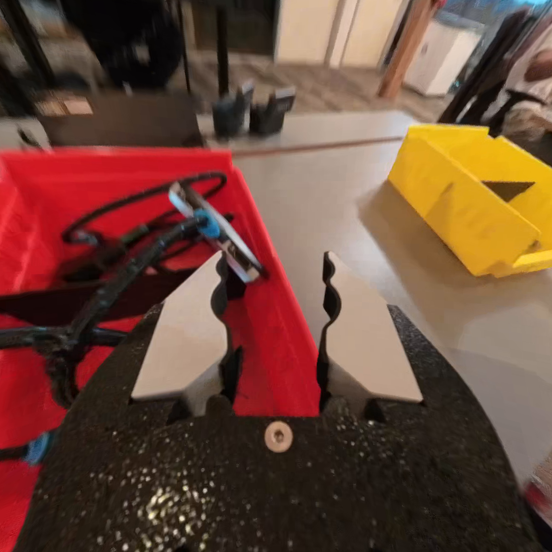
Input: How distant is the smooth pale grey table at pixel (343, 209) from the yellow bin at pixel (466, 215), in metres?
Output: 0.183
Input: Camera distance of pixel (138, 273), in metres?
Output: 0.093
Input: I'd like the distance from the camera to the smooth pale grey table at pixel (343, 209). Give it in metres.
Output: 0.414
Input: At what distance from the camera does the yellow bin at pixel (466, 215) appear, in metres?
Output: 0.357
